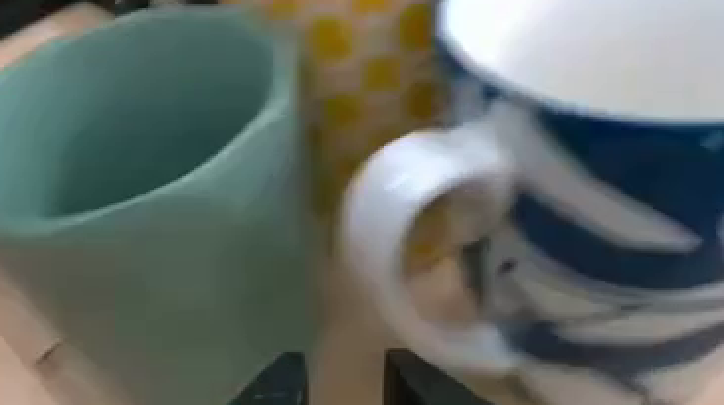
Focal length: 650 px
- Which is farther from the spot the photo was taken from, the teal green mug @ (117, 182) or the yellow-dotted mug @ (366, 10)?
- the teal green mug
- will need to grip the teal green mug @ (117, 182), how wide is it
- 106 millimeters
